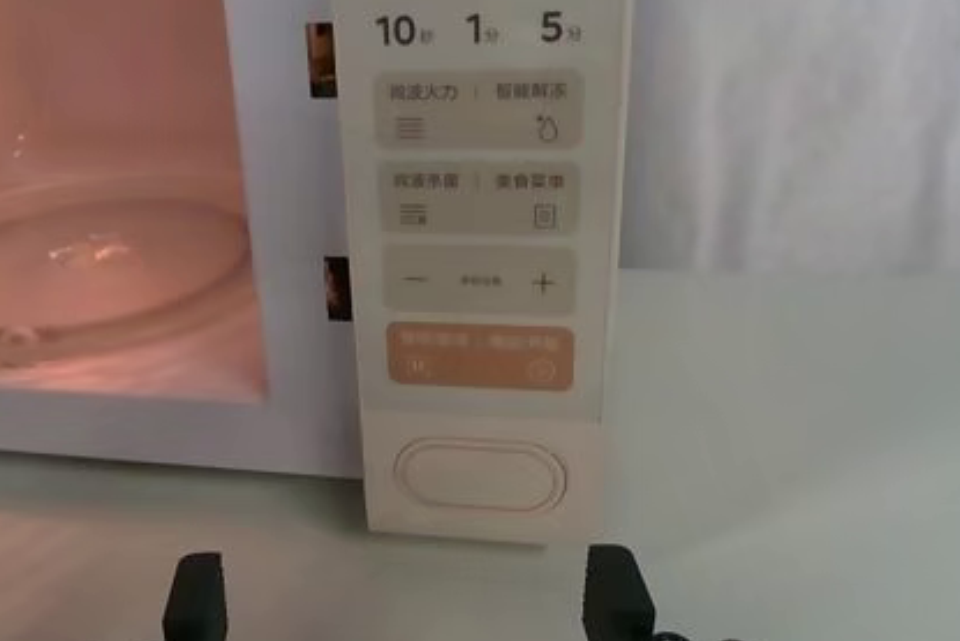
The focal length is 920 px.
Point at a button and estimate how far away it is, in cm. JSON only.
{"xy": [480, 473], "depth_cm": 30.7}
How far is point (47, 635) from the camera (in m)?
0.308
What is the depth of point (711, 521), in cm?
34.4
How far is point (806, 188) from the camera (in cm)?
58.8
